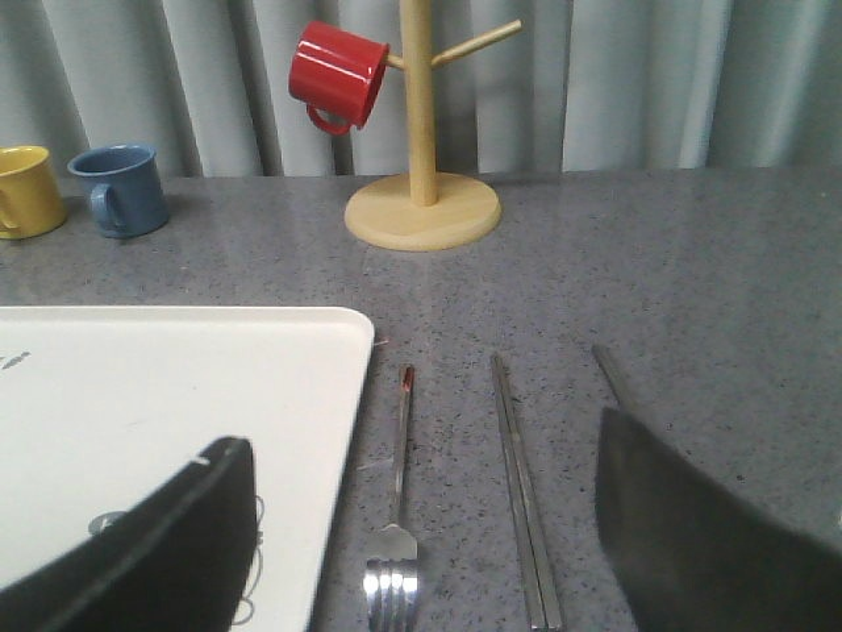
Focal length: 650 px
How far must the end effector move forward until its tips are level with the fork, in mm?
Roughly 137 mm ahead of the tips.
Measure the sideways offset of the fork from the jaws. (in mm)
Maybe 16 mm left.
